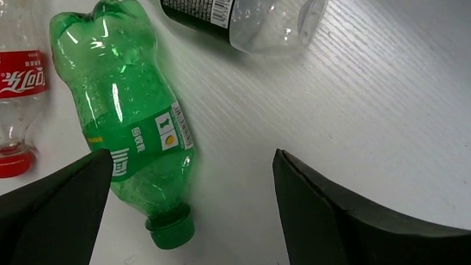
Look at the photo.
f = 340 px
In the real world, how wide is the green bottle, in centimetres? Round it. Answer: Close to 6 cm.
